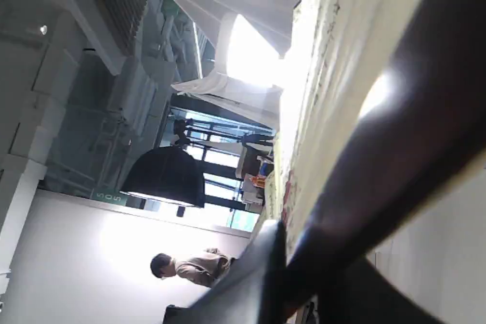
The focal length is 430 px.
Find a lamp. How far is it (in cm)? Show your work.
Location: (164, 179)
Endpoints: (132, 167), (204, 180)
Apparent size = √((204 − 132)² + (180 − 167)²) = 73 px
Physical size ≈ 62.3 cm
Depth = focal length × physical size / apparent size = 430 × 62.3 / 73 = 367.0 cm
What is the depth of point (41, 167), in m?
4.017
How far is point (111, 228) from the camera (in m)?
3.878
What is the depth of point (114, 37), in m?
4.494
